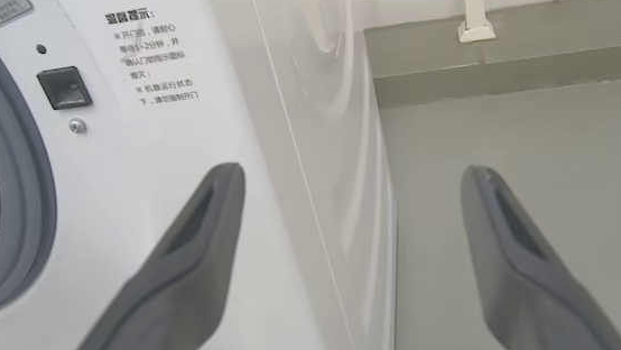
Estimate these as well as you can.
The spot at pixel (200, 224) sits 0.089 m from the camera.
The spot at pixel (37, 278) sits 0.373 m from the camera.
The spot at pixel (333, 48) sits 0.436 m from the camera.
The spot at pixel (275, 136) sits 0.280 m from the camera.
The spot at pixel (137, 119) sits 0.254 m from the camera.
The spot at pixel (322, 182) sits 0.368 m from the camera.
